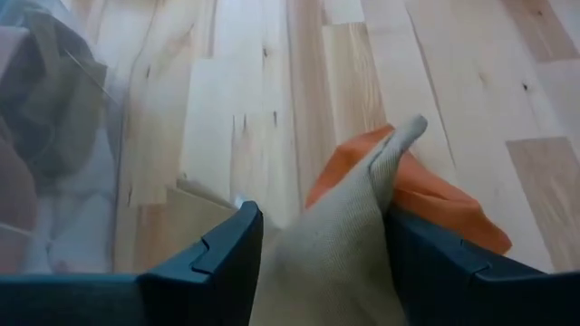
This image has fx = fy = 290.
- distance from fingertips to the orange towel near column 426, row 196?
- 6.2cm in a straight line.
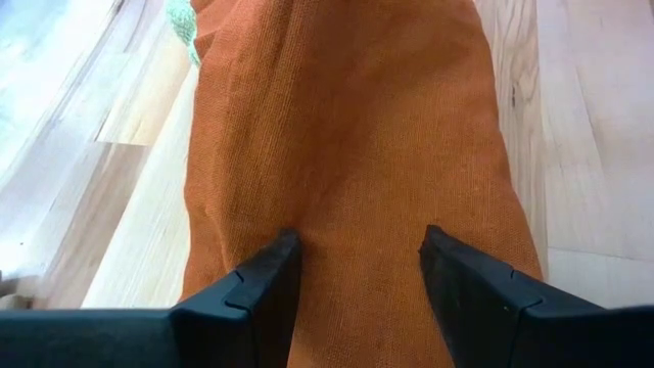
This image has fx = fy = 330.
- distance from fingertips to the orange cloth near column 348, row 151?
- 3.5cm in a straight line.
